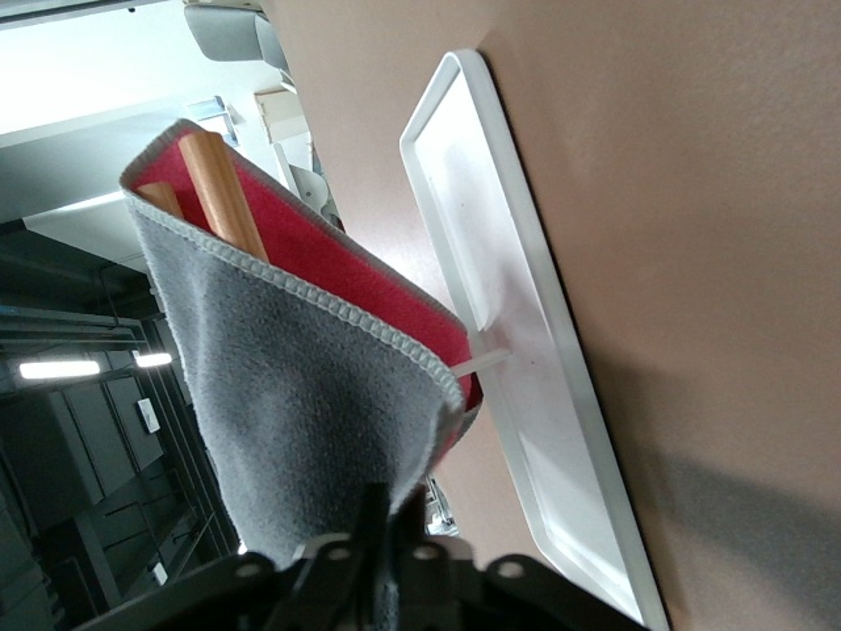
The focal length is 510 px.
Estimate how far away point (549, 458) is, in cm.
23.4
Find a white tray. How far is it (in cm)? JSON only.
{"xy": [456, 145], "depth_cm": 21.0}
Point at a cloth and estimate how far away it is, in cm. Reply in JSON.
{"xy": [317, 355], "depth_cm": 16.3}
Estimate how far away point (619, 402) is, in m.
0.164
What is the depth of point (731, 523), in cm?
13.2
